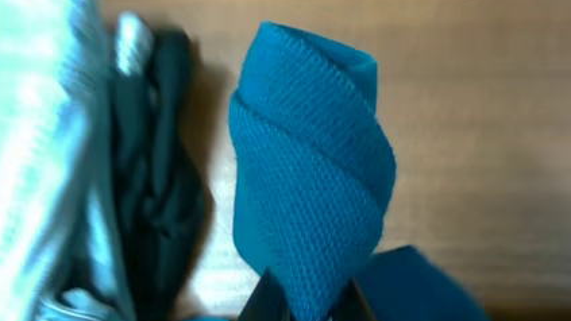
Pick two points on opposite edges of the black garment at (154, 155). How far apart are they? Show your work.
Actual span ≈ 17.8 cm
Endpoints: (147, 69), (169, 309)
Span in pixels = √((169 − 147)² + (309 − 69)²) = 241 px
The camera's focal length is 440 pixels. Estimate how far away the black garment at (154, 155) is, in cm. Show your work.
Depth = focal length × actual span / span in pixels = 440 × 17.8 / 241 = 32.5 cm
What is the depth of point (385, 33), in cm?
35.3
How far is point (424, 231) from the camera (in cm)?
30.4
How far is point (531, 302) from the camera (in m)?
0.279
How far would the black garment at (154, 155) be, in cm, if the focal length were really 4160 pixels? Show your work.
Depth = focal length × actual span / span in pixels = 4160 × 17.8 / 241 = 307.3 cm
